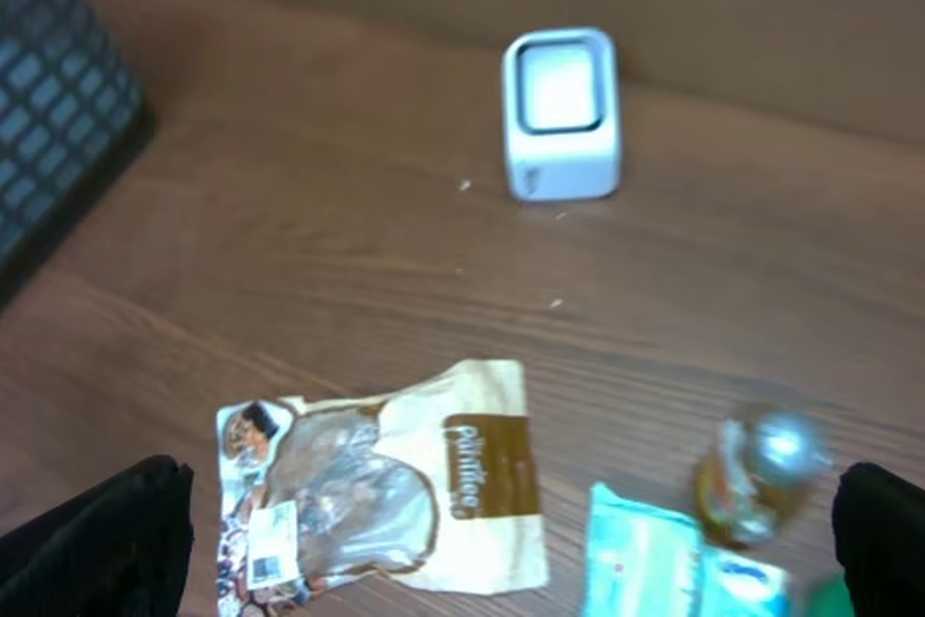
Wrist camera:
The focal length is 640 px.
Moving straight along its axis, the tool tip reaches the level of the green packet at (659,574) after 20.3 centimetres.
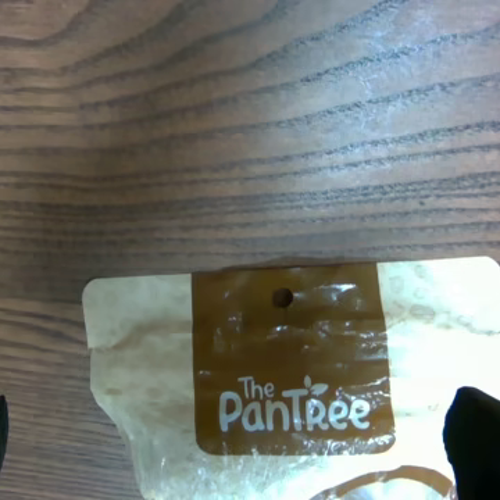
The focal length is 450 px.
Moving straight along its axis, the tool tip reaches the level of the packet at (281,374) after 5.5 centimetres.
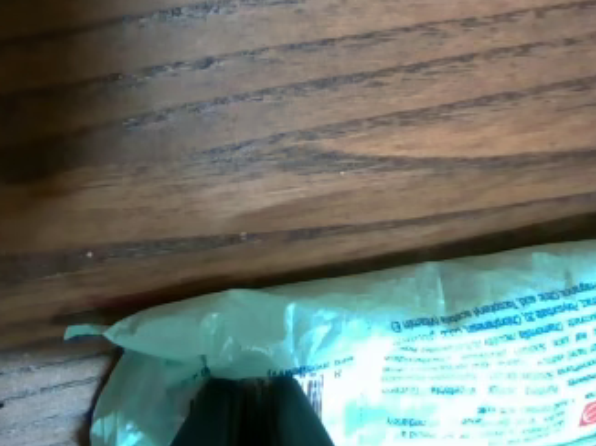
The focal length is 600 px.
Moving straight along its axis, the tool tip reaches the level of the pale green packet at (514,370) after 0.8 centimetres.
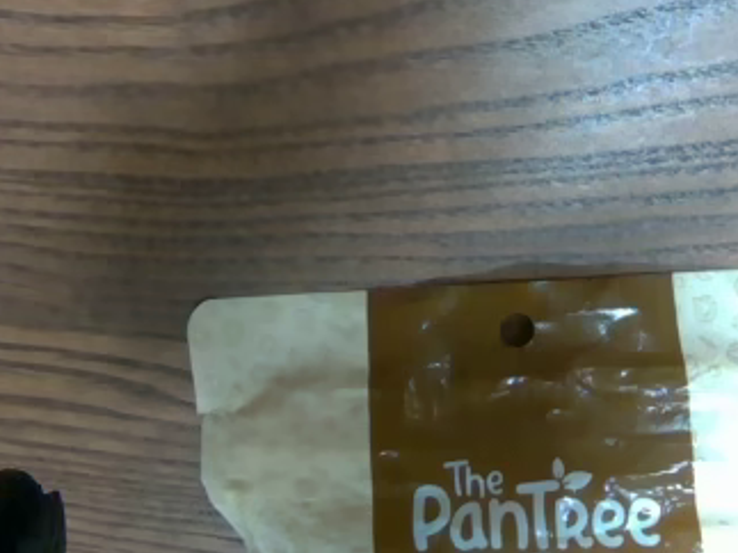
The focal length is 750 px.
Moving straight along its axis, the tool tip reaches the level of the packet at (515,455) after 5.5 centimetres.
